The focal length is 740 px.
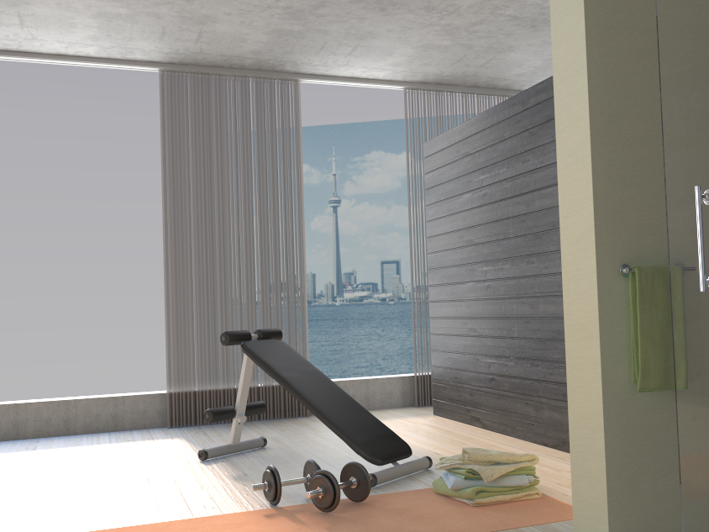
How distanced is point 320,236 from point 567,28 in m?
33.5

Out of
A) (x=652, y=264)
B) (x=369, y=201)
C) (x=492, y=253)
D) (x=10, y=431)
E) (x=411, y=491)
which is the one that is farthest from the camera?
(x=369, y=201)

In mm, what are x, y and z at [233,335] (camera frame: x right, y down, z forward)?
(-692, 398, 4250)

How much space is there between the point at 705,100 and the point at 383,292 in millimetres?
33352

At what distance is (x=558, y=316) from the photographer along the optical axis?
13.9 ft

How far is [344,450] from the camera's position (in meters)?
4.47

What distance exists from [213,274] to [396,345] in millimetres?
29772

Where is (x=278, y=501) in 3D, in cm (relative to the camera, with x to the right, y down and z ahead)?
(-33, 102, 323)

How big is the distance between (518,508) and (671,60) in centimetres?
184

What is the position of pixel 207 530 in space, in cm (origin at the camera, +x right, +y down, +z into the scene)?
(-58, 104, 291)

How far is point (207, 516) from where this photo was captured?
312 cm

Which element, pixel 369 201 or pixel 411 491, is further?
pixel 369 201

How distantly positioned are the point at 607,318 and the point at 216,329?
12.3 feet

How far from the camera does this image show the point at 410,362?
35013mm

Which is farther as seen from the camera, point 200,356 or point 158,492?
point 200,356

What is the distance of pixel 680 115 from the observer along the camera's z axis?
2.20 meters

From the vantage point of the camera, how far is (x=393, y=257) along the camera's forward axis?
1393 inches

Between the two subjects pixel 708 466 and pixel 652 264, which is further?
pixel 652 264

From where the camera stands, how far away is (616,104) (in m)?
2.61

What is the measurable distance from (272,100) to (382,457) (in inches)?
133

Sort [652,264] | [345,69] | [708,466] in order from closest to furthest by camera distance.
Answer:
1. [708,466]
2. [652,264]
3. [345,69]

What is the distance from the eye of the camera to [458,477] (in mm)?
3202

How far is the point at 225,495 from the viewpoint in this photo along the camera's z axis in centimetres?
348
